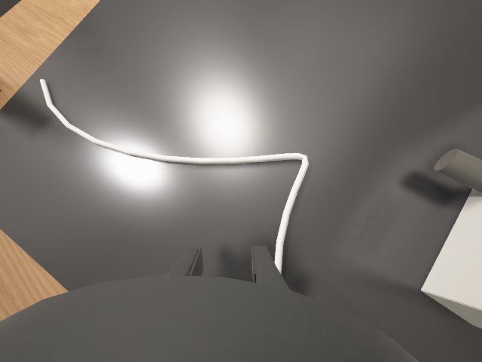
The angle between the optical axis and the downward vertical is 20 deg.
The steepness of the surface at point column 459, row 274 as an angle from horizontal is 90 deg.
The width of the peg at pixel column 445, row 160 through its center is 0.014 m.
